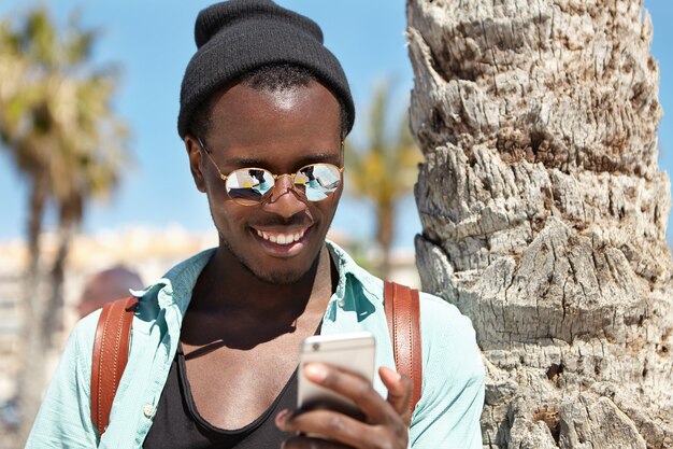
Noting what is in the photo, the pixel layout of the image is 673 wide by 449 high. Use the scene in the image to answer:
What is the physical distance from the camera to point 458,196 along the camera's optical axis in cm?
255

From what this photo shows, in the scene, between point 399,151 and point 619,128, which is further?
point 399,151

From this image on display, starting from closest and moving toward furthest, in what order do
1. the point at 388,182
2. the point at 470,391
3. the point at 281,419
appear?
the point at 281,419 < the point at 470,391 < the point at 388,182

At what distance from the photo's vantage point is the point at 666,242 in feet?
8.52

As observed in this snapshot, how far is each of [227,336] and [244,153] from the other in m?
0.54

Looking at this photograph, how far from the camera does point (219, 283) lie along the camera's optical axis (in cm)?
253

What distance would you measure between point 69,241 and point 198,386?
15.8m

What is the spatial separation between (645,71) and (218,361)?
61.3 inches

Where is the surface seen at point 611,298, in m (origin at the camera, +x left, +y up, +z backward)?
(-0.78, -0.21, -2.36)

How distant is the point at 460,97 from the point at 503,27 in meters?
0.24

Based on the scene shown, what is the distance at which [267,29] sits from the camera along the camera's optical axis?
92.5 inches

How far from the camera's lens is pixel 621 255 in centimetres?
237

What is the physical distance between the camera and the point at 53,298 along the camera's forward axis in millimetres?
17781

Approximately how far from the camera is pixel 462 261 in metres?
2.57

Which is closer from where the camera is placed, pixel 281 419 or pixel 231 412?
pixel 281 419

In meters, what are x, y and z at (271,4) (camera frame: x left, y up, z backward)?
(0.20, 0.67, -2.53)

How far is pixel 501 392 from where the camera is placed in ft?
7.84

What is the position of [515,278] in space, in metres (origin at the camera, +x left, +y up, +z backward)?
(-0.52, -0.16, -2.41)

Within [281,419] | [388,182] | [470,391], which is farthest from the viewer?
[388,182]

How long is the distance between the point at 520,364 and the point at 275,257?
2.60 feet

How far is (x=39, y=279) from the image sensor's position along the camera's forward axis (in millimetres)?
16938

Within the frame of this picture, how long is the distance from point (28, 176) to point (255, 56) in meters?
15.4

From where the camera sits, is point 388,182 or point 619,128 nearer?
point 619,128
